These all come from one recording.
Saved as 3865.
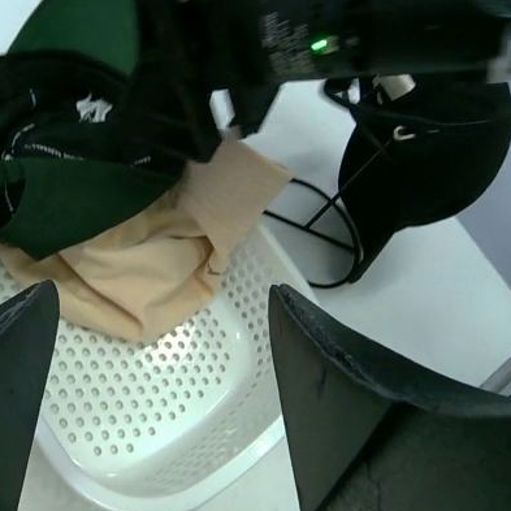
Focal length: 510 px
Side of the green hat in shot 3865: left.
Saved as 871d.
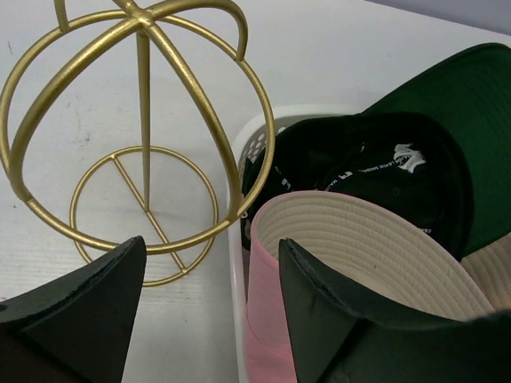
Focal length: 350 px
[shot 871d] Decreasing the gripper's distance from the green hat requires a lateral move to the right.
